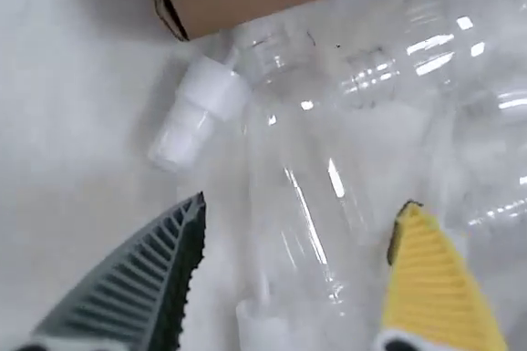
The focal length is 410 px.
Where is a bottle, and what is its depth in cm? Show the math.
Pixel: (309, 311)
Edges: (250, 191), (362, 189)
Size in the image = √((362 − 250)² + (191 − 189)²) = 112 px
Actual size ≈ 4.7 cm
Depth = focal length × actual size ÷ size in the image = 410 × 4.7 ÷ 112 = 17.2 cm
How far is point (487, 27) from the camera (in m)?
0.170
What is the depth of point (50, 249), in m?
0.167
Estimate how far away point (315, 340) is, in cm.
16.9
